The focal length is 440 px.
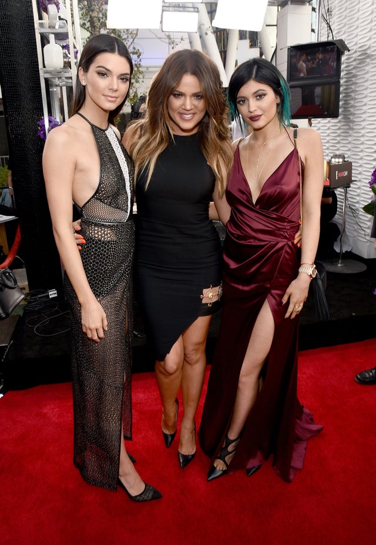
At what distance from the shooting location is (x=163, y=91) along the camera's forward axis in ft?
5.71

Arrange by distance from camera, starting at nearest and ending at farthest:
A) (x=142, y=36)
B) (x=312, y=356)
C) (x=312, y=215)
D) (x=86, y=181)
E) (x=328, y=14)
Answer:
1. (x=86, y=181)
2. (x=312, y=215)
3. (x=312, y=356)
4. (x=328, y=14)
5. (x=142, y=36)

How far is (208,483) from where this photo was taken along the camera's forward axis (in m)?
1.93

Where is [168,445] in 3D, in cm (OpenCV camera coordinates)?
(-9, 86, 216)

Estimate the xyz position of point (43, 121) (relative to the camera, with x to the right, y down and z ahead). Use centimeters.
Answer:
(-116, -121, 350)

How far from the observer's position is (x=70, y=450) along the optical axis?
2158mm

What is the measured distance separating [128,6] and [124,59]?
4.44 metres

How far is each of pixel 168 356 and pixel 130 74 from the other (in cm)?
114

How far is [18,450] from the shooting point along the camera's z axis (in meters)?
2.16

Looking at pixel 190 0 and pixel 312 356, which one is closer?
pixel 312 356

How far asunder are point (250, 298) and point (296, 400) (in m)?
0.59

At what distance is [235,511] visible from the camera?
69.9 inches

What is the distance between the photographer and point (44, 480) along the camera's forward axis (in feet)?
6.44

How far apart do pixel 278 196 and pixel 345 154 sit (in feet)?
13.1

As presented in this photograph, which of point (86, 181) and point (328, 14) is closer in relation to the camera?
point (86, 181)

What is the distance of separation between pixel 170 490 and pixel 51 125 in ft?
9.25

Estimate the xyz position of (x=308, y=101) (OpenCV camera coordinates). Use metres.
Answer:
(1.35, -1.91, 4.86)

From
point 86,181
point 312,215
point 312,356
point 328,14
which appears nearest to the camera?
point 86,181

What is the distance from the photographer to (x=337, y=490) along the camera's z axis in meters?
1.87

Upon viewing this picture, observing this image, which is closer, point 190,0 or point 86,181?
point 86,181

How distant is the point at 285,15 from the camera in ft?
18.5

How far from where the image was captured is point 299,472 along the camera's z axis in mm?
1978

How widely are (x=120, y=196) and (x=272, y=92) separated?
0.72 meters
